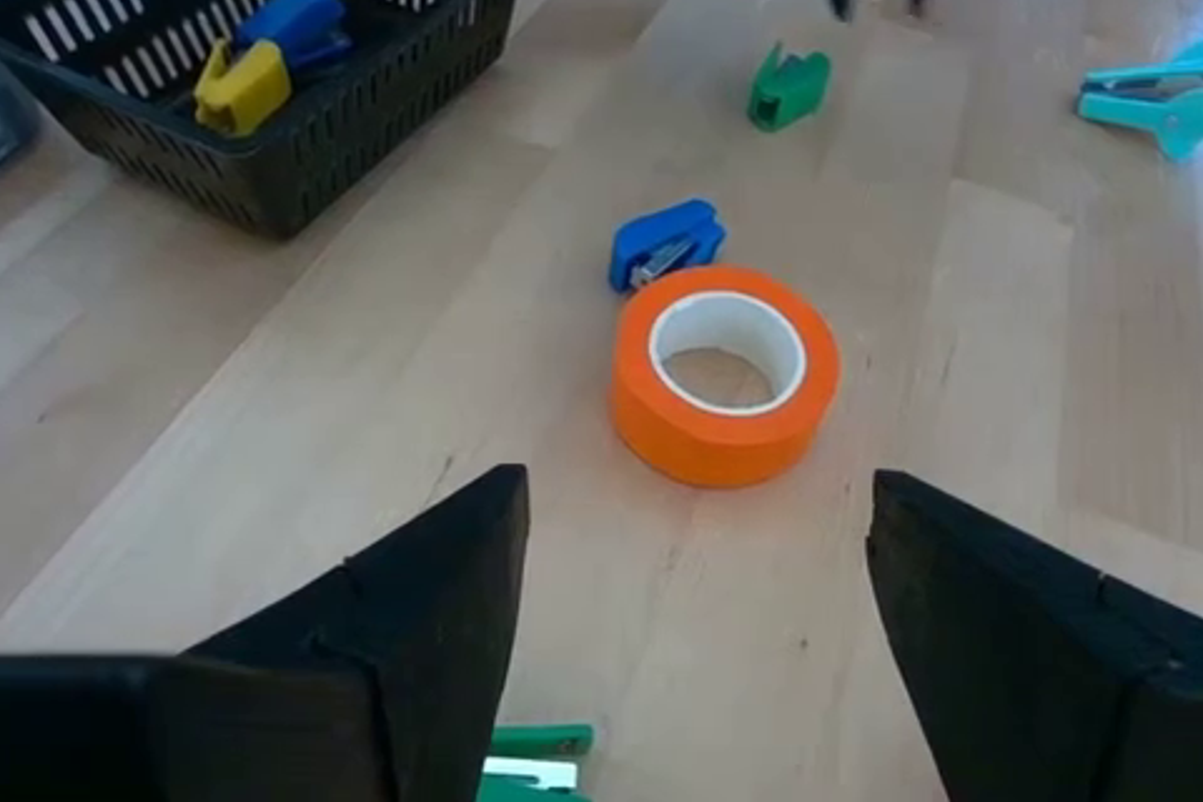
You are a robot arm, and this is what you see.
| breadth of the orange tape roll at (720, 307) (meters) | 0.059 |
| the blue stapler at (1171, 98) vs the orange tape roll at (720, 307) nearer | orange tape roll |
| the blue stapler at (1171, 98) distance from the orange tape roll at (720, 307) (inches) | 9.2 |
